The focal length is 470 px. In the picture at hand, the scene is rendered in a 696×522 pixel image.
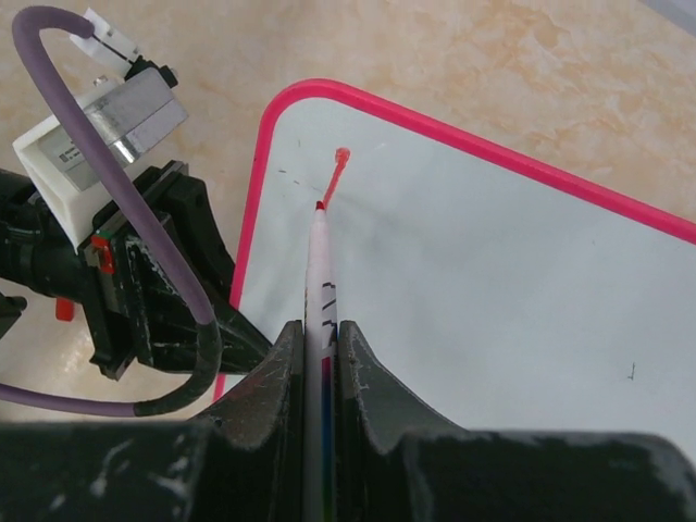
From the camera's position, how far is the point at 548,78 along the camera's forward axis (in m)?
0.433

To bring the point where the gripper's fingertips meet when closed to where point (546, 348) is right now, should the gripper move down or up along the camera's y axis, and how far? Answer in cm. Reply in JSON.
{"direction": "down", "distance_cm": 2.0}

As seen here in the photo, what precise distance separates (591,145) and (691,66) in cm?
12.8

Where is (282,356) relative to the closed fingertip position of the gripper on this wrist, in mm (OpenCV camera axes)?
(-8, 0, -44)

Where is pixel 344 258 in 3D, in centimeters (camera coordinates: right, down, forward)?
(-0.2, -0.1, 21.4)

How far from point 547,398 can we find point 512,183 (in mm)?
131

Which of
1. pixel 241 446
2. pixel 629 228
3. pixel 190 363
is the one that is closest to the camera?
pixel 241 446

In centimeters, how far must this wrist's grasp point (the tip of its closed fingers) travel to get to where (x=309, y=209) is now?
6.7

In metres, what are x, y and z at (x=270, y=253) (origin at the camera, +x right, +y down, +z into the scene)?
(-0.036, -0.003, 0.220)

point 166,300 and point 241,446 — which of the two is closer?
point 241,446

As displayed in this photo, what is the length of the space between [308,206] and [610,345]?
0.149 m

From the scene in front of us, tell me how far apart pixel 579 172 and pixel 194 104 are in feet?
1.142

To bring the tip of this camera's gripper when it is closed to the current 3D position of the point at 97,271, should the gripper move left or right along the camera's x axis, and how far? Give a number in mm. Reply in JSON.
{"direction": "left", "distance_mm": 107}

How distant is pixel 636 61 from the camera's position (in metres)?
0.439

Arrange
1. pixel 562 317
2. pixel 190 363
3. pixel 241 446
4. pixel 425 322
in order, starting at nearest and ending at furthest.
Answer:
pixel 241 446 < pixel 562 317 < pixel 425 322 < pixel 190 363

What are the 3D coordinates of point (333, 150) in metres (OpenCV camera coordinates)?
(-0.006, -0.042, 0.180)

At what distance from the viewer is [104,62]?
17.8 centimetres

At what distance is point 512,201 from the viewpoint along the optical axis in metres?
0.177

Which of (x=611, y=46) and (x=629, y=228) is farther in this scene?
(x=611, y=46)

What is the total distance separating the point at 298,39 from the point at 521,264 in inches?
12.98

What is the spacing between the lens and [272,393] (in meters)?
0.086

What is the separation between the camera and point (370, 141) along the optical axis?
6.84 inches

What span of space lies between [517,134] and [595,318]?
0.862 ft

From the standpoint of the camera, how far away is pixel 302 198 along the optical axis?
0.197 meters

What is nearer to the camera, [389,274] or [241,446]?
[241,446]

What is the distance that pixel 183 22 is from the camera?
0.426m

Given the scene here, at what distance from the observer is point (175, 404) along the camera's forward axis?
204 millimetres
